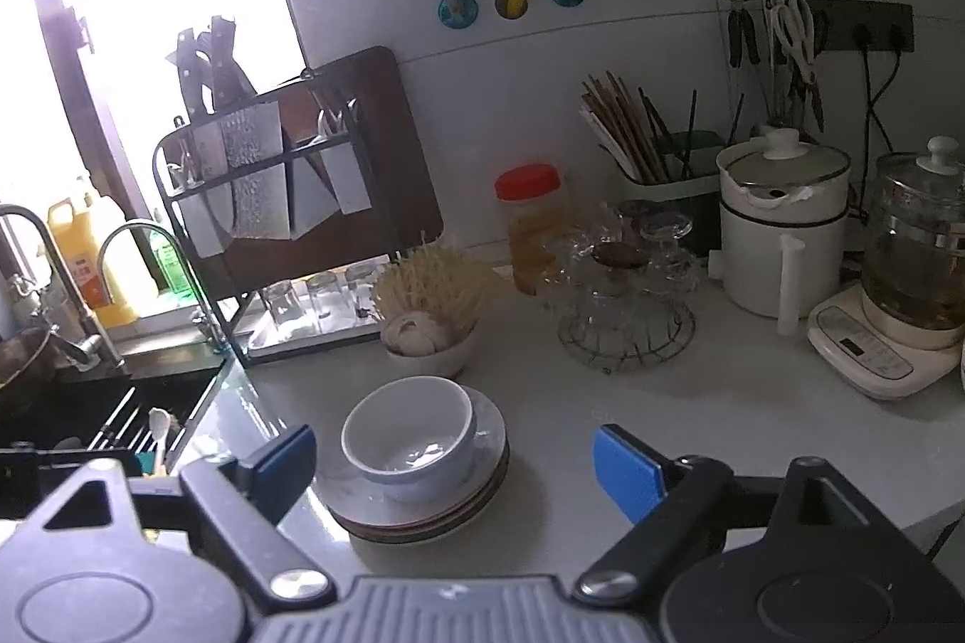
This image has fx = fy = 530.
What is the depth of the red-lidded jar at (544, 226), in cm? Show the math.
True size ≈ 8.9 cm
Opposite edges: (507, 234), (569, 221)
Apparent size = √((569 − 507)² + (234 − 221)²) = 63 px
Distance = focal length × true size ÷ apparent size = 530 × 8.9 ÷ 63 = 74.9 cm
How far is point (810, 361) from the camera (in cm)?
49.3
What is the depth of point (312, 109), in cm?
63.4
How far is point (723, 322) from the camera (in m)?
0.593
